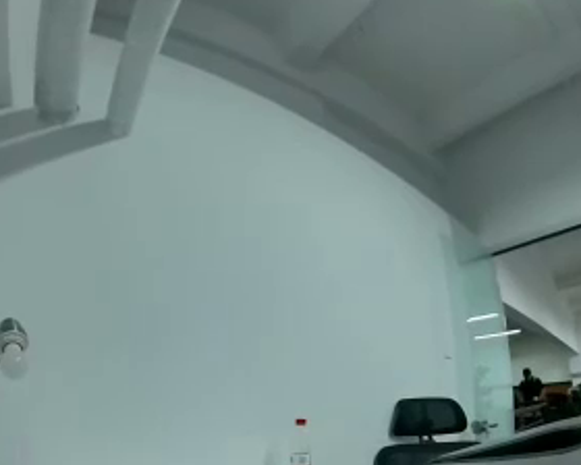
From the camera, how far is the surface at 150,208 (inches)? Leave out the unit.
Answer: 37.8
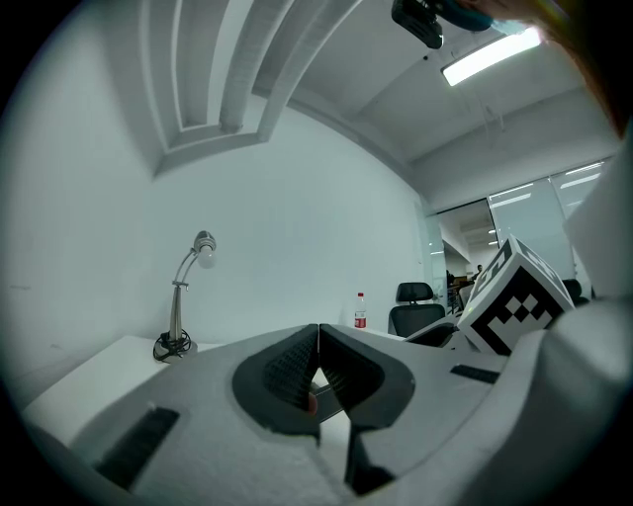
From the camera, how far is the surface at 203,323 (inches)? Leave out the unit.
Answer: 19.5
